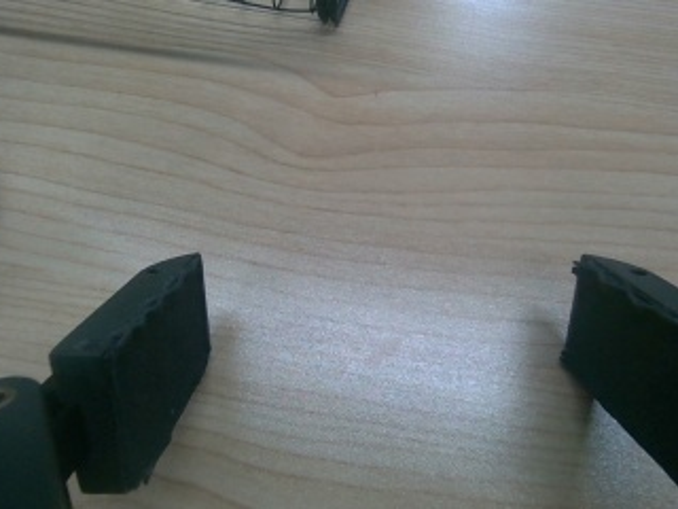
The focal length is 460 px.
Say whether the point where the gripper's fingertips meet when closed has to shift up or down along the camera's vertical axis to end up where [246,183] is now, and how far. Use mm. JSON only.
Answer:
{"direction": "up", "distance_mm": 26}

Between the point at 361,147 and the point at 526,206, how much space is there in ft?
0.158

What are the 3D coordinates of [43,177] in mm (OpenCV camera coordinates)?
(-82, -21, 128)

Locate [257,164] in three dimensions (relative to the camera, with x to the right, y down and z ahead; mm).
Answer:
(-23, -25, 129)

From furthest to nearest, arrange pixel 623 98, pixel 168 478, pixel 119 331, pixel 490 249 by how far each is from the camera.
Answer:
pixel 623 98, pixel 490 249, pixel 168 478, pixel 119 331

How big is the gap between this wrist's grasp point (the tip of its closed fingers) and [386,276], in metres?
0.001

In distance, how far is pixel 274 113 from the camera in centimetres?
13.8

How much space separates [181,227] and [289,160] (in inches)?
1.37

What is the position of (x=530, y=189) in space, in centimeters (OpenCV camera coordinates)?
(5.2, -1.8, 12.4)

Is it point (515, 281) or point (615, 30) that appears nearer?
point (515, 281)

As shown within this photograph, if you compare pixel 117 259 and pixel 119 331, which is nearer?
pixel 119 331

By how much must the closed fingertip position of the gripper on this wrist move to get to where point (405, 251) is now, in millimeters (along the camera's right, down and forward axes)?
(5, -7, 3)

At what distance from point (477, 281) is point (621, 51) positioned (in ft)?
0.335

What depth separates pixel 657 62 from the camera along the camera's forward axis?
0.146 meters

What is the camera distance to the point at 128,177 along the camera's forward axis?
128 mm

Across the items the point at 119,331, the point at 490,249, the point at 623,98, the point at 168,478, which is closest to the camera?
the point at 119,331

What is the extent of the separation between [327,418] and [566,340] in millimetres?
55

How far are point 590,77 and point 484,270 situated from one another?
8.1cm

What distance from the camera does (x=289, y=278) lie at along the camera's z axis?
112 millimetres

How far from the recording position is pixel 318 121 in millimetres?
136

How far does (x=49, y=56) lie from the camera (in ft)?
0.500

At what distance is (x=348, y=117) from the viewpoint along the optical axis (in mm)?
137

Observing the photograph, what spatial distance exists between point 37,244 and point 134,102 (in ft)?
0.170

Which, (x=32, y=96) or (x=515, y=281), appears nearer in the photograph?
(x=515, y=281)

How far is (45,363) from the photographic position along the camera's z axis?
10.2 centimetres

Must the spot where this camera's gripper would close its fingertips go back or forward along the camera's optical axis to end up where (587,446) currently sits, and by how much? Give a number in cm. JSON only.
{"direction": "back", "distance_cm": 1.9}

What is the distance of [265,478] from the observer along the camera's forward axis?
0.091m
